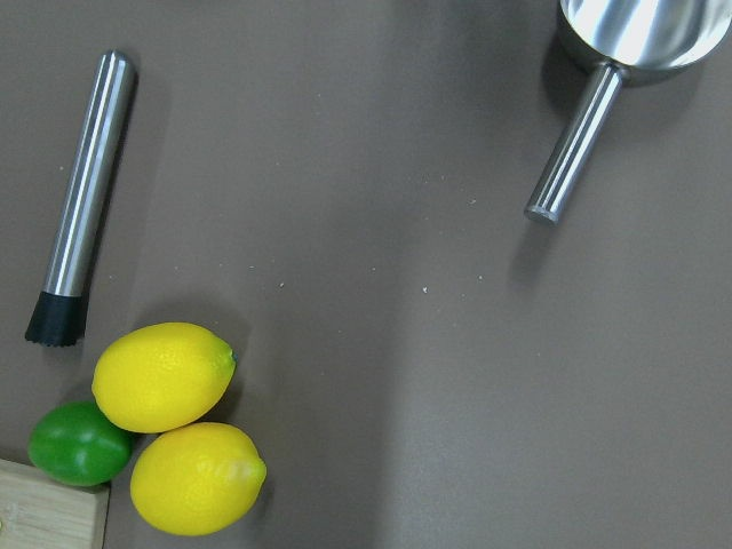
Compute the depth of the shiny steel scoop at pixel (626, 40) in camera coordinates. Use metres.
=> roughly 0.310 m
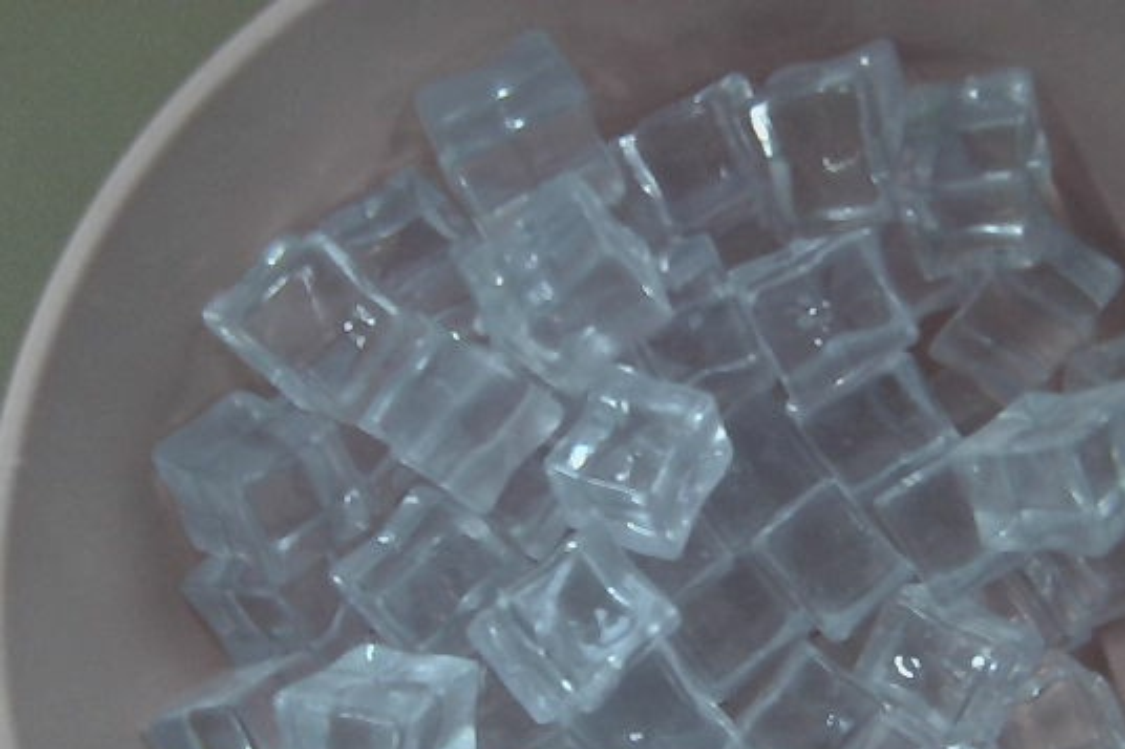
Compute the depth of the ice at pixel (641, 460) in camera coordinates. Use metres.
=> roughly 0.157 m
